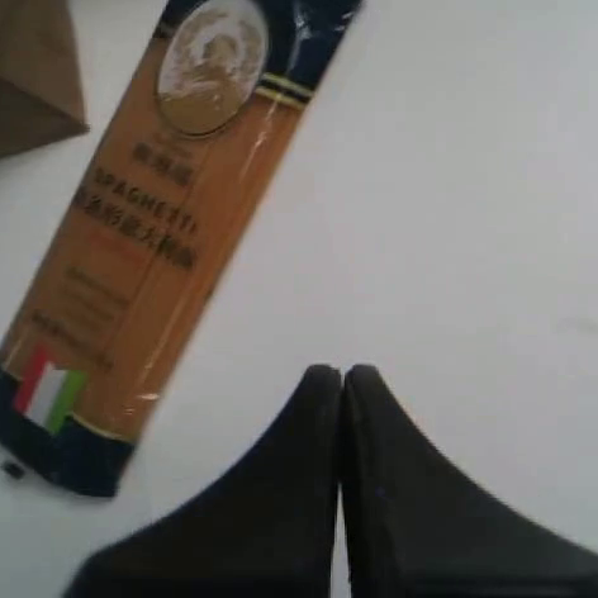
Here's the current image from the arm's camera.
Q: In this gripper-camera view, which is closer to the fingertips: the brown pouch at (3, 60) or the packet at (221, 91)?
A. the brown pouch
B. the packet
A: B
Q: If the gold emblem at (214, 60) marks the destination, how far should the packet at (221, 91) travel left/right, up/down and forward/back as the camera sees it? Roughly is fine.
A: Left by 3 mm; up by 16 mm; forward by 3 mm.
